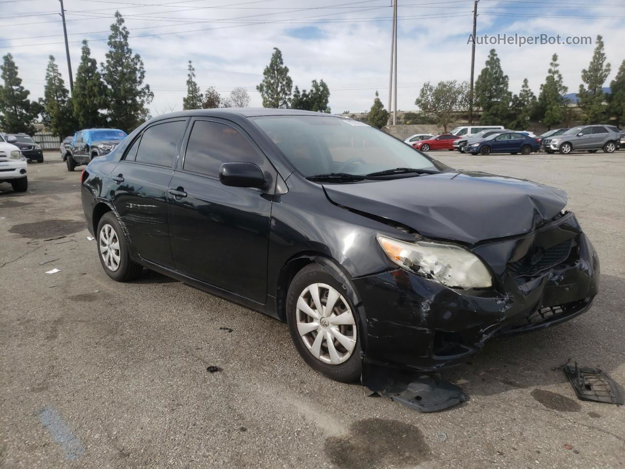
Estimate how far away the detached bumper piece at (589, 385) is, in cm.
276.2
